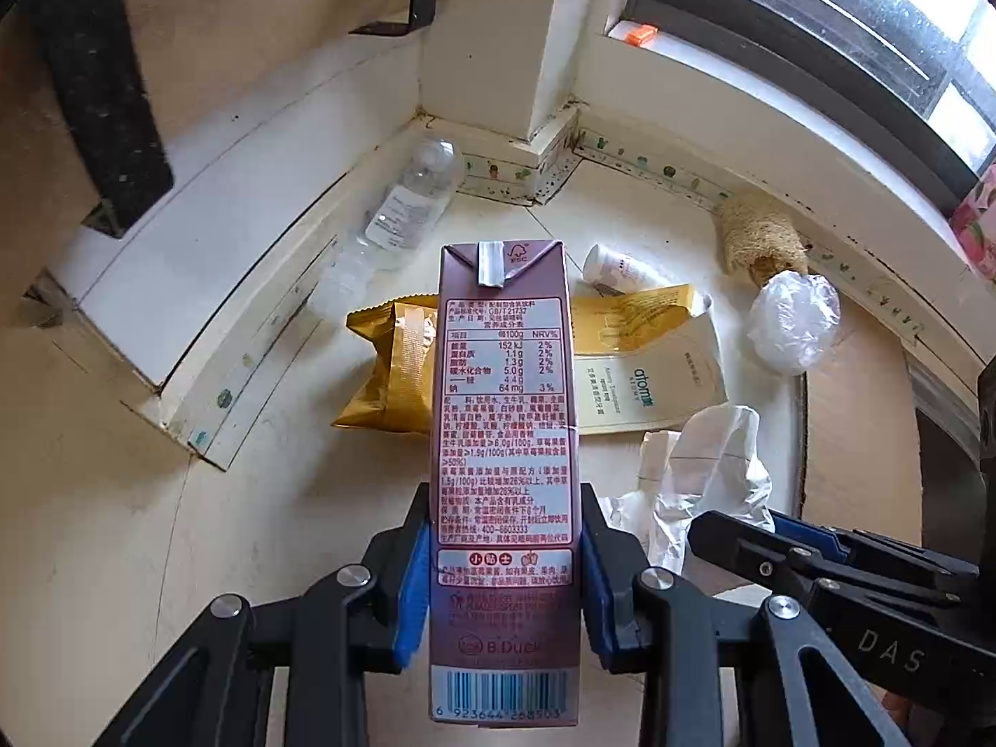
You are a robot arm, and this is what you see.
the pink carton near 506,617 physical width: 0.035m
